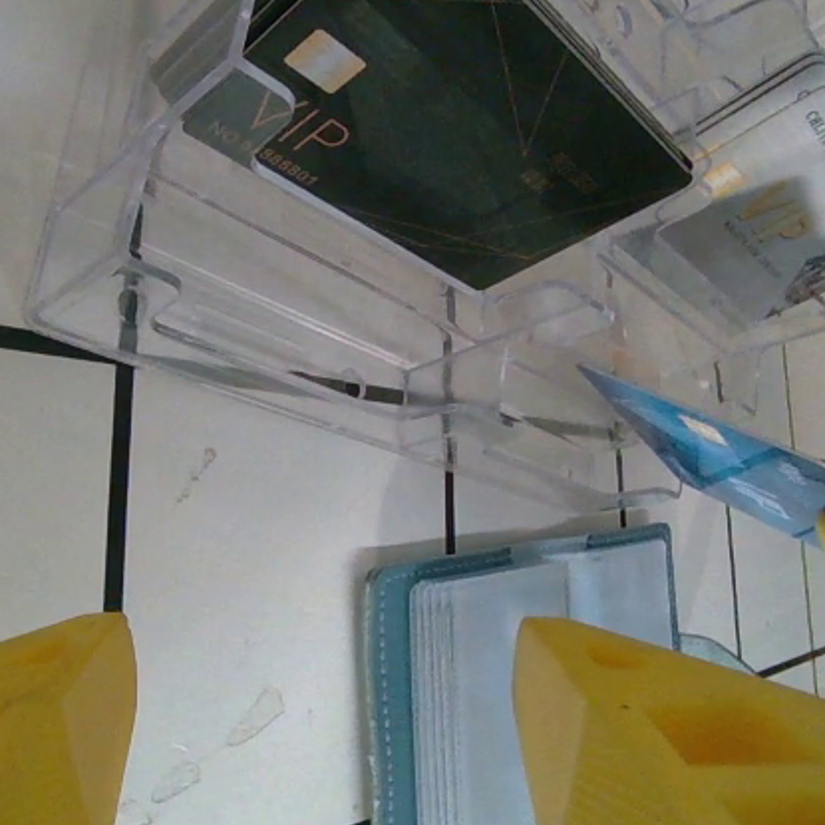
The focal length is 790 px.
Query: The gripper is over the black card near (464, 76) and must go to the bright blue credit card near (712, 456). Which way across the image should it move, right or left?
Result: Right.
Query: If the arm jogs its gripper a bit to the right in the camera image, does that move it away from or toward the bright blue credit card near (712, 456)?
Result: Toward.
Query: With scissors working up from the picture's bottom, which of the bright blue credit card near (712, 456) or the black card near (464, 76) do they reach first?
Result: The bright blue credit card.
